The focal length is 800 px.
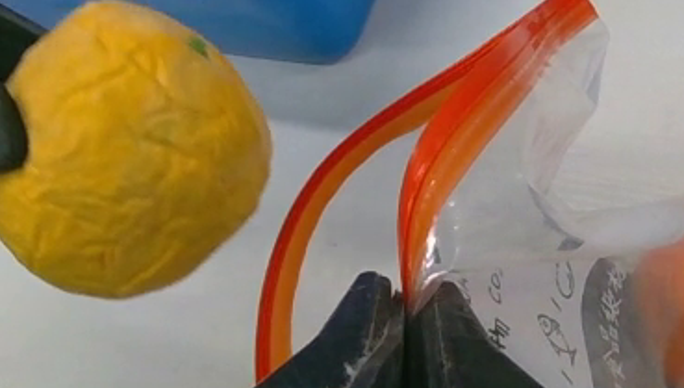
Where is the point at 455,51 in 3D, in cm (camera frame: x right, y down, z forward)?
(6.2, -7.7, 42.8)

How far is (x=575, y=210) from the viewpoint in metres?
0.358

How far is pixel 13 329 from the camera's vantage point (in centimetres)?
48.0

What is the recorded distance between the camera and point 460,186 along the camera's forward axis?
14.1cm

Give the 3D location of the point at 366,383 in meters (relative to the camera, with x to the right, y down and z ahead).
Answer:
(0.003, 0.023, 0.096)

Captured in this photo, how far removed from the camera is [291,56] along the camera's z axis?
0.443m

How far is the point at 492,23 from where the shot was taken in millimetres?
424

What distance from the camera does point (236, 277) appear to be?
428 millimetres

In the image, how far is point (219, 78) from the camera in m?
0.161

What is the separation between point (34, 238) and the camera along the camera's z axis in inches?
6.09

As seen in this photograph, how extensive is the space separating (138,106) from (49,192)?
0.073 feet

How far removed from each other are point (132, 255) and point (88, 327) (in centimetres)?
32.1

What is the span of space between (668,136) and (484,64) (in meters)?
0.238

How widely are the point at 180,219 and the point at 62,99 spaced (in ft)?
0.100

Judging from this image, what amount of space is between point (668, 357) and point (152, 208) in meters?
0.180

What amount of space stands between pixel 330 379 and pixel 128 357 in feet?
1.190

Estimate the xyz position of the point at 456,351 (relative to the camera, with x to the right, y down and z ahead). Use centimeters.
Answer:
(1.6, 2.1, 10.6)

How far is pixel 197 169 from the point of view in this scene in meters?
0.155
